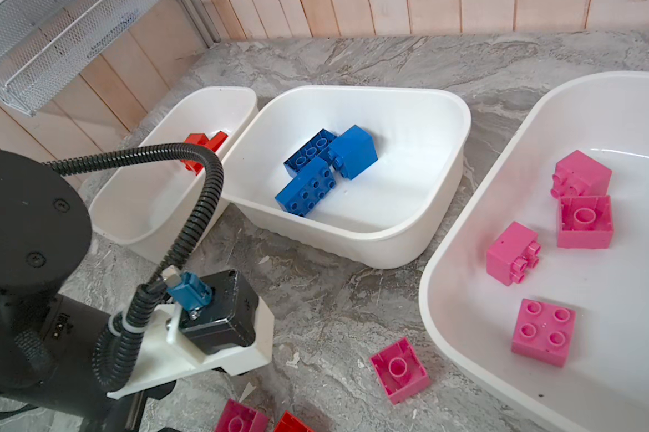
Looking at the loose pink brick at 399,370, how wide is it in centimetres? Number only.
3.2

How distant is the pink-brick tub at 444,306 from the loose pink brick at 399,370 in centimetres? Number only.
5.8

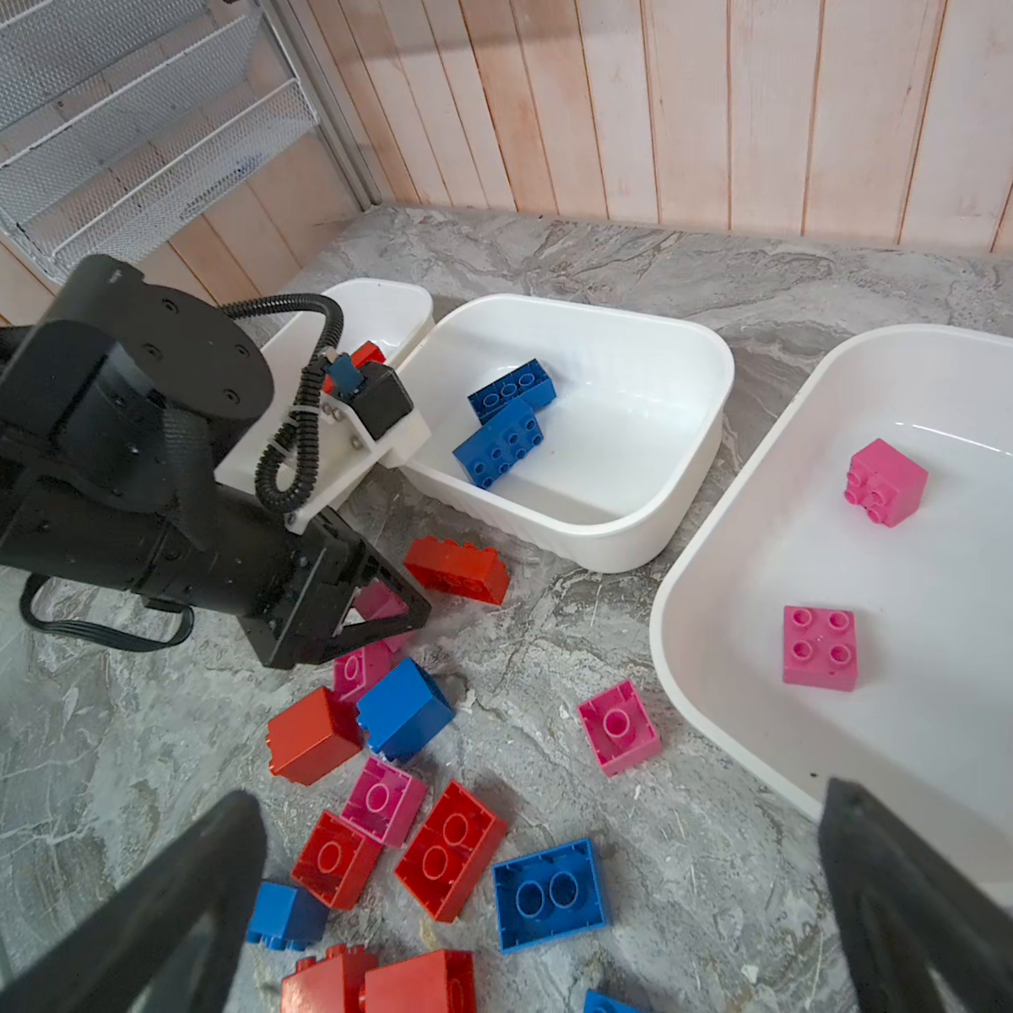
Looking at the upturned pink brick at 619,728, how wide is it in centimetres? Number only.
3.3

